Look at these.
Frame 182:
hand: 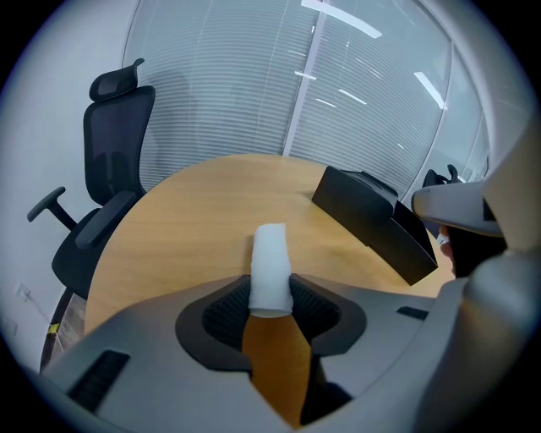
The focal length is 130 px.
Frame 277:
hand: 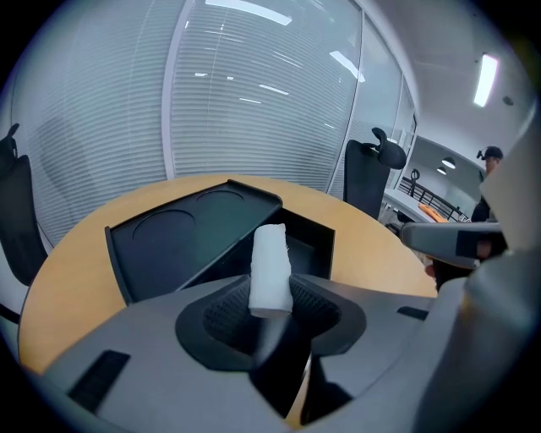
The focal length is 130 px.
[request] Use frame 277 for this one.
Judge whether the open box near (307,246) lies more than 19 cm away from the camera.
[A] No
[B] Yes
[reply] B
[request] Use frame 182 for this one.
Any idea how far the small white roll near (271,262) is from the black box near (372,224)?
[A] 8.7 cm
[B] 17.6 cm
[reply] B
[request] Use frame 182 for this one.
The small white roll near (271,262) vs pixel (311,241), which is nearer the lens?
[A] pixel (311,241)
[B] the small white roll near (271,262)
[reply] B
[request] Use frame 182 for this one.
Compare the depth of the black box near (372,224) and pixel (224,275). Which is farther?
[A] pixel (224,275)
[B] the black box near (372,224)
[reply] B
